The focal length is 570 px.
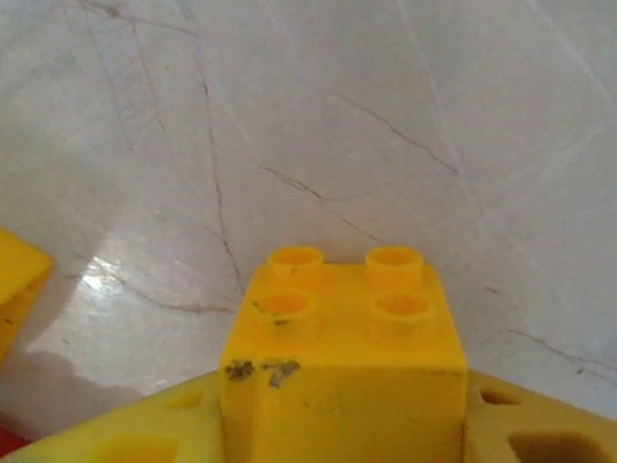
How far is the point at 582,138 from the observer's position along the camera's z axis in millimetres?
91

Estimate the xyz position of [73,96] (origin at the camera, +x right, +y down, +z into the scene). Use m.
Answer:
(-0.040, -0.023, 0.097)

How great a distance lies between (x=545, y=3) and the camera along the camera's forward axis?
0.08 m

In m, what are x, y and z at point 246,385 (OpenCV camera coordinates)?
(-0.008, 0.019, 0.072)

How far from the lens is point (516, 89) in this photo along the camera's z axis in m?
0.09

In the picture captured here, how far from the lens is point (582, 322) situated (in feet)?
0.34

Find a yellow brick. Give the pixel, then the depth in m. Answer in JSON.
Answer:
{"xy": [344, 340], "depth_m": 0.076}

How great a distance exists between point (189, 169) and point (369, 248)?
34 millimetres

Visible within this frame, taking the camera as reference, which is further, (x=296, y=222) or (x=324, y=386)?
(x=296, y=222)

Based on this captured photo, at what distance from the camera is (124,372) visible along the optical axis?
115 millimetres

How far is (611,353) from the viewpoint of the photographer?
10.4cm

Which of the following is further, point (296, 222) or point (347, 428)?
point (296, 222)

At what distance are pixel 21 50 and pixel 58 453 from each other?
64 millimetres

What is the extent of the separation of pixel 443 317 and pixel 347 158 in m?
0.03

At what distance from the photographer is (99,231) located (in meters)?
0.10

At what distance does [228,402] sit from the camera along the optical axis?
73 mm
